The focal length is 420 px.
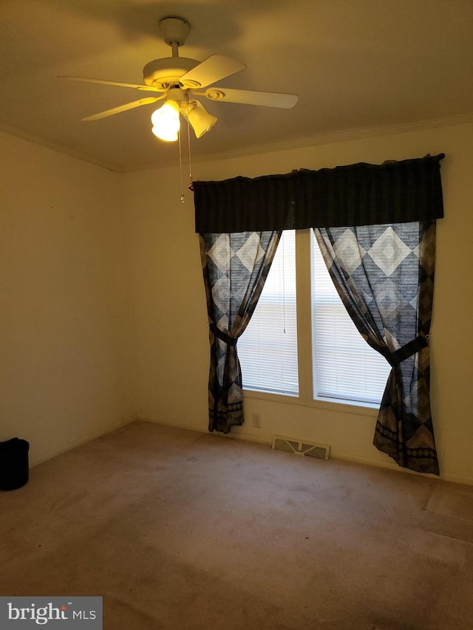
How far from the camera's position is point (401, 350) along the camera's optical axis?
9.86 ft

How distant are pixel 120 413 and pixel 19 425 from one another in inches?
41.6

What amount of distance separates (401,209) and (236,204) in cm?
128

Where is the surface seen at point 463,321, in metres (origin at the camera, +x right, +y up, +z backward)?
(1.54, -0.04, -2.87)

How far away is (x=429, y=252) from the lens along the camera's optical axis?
2.89m

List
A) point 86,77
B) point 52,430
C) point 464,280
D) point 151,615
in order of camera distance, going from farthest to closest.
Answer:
1. point 52,430
2. point 464,280
3. point 86,77
4. point 151,615

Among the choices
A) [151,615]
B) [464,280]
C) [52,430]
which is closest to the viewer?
[151,615]

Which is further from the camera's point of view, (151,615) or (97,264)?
(97,264)

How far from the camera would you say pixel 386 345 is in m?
3.06

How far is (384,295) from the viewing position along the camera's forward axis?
305 cm

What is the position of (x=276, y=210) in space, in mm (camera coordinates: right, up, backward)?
(310, 823, -3328)

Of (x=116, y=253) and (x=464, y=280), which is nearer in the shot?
(x=464, y=280)

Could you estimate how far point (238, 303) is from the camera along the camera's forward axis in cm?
358

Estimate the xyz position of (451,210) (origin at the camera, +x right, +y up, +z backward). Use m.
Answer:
(1.44, 0.70, -2.85)

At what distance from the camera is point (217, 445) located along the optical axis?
3.61 metres

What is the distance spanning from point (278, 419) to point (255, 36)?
272 cm

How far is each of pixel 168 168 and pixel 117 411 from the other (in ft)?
7.67

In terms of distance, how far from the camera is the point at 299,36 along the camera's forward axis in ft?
6.09

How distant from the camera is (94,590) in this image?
1.99 m

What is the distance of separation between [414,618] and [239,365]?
7.07 feet

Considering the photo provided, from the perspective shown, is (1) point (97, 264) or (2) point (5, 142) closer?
(2) point (5, 142)

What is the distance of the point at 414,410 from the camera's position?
2.99m

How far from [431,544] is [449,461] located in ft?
2.70
